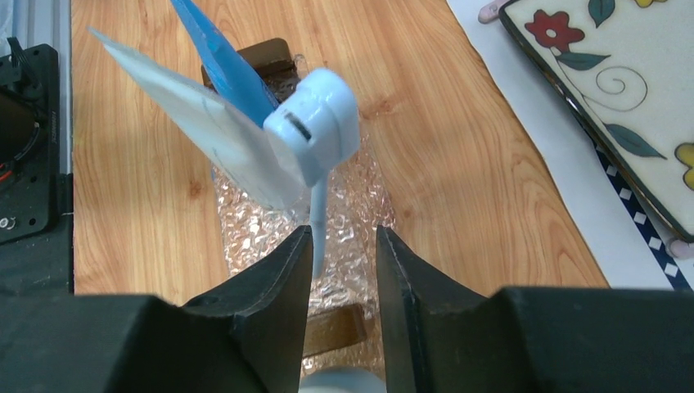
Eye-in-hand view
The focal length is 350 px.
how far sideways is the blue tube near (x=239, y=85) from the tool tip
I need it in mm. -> I'd say 44 millimetres left.
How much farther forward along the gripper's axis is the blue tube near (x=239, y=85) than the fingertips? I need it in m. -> 0.064 metres forward.
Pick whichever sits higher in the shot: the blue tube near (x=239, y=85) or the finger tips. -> In the shot, the blue tube near (x=239, y=85) appears higher than the finger tips.
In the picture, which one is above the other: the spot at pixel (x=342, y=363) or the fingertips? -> In the picture, the fingertips are above the spot at pixel (x=342, y=363).
